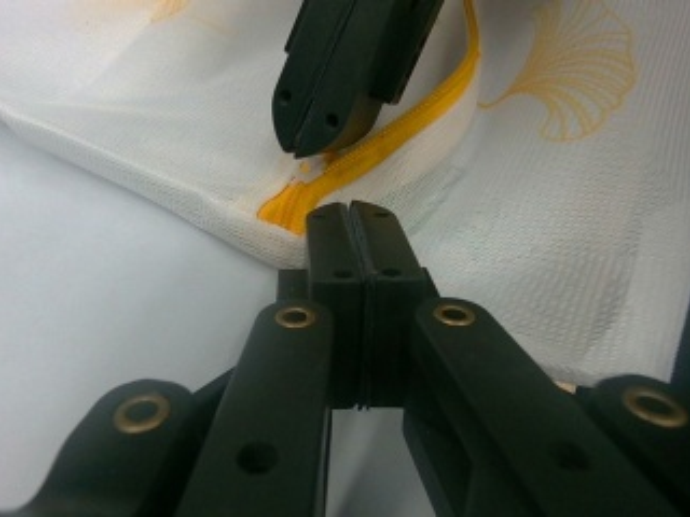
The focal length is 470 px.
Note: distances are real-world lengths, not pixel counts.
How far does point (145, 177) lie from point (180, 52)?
0.164 ft

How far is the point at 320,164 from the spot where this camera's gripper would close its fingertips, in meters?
0.022

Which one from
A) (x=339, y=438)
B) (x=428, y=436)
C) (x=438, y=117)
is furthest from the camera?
(x=438, y=117)

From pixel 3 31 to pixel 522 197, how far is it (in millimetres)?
165

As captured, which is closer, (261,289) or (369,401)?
(369,401)

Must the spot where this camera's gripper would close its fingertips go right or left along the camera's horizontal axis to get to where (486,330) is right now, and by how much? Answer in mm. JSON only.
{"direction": "right", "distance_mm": 19}

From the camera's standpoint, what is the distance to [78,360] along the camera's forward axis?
10.0 cm

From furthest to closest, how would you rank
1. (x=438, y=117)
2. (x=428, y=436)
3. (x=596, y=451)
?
(x=438, y=117) > (x=428, y=436) > (x=596, y=451)

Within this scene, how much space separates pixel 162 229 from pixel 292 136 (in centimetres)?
4.2

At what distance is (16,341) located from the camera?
101 millimetres

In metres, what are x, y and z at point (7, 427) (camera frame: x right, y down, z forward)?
(-0.070, 0.035, 0.093)

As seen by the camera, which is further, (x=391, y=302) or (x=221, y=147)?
(x=221, y=147)

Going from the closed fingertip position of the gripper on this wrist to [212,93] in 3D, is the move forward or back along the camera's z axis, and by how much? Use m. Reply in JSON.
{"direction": "forward", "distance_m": 0.031}

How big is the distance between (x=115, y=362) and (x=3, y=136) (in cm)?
8.0

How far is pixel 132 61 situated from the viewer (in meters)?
0.141

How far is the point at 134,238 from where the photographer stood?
4.55 inches

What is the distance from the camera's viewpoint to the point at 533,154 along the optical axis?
0.391 ft

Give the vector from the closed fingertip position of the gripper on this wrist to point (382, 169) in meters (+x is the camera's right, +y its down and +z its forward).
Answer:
(0.011, -0.017, 0.007)

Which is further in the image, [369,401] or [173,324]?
[173,324]

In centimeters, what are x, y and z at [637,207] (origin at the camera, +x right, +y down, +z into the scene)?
(6.8, -1.2, 11.3)

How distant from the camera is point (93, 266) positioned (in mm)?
111

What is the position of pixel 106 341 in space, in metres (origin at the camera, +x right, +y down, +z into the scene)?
(-0.054, 0.019, 0.103)

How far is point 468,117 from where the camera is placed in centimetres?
12.5

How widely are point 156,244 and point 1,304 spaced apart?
0.038 metres

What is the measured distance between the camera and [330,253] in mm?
72

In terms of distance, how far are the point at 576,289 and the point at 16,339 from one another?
0.410ft

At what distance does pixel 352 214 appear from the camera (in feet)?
0.286
